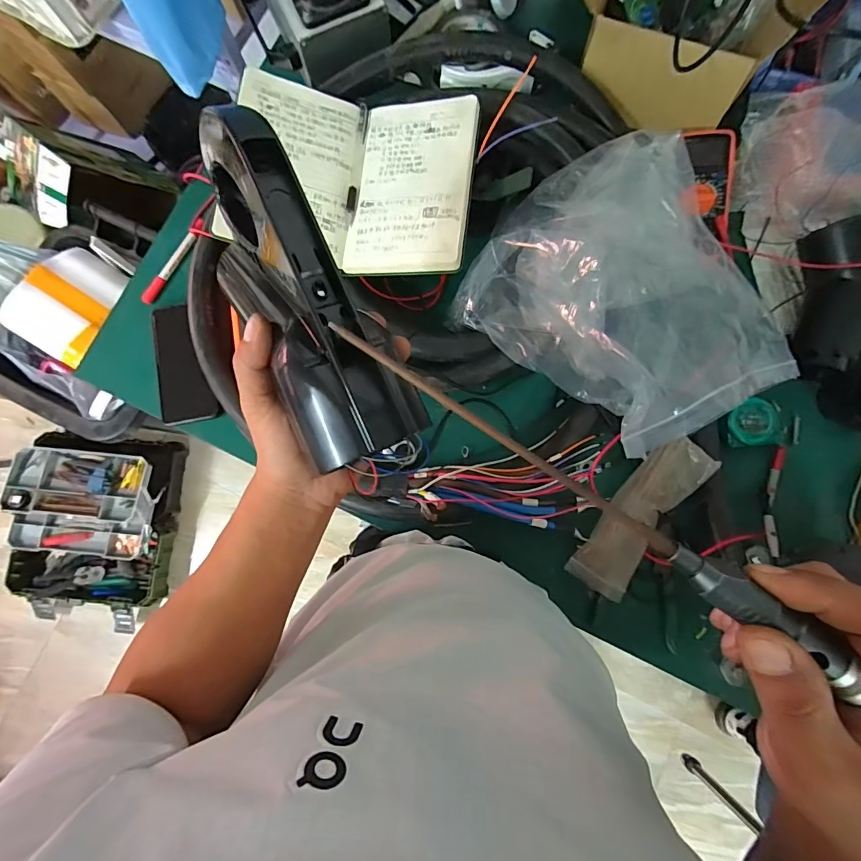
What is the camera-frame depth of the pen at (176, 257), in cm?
60.1
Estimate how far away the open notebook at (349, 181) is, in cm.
51.2
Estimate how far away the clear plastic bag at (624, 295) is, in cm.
48.1
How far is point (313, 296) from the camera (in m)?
0.215
